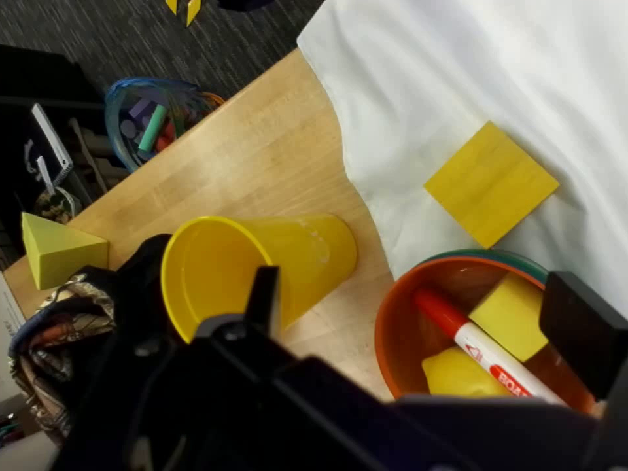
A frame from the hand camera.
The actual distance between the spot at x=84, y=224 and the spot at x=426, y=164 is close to 0.381 metres.
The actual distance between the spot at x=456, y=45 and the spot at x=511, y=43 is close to 0.033 metres.
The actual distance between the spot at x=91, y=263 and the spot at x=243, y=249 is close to 0.241 metres.
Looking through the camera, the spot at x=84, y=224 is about 0.522 metres away.
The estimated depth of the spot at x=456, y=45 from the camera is 0.298 metres.
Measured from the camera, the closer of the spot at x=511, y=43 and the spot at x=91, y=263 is the spot at x=511, y=43.
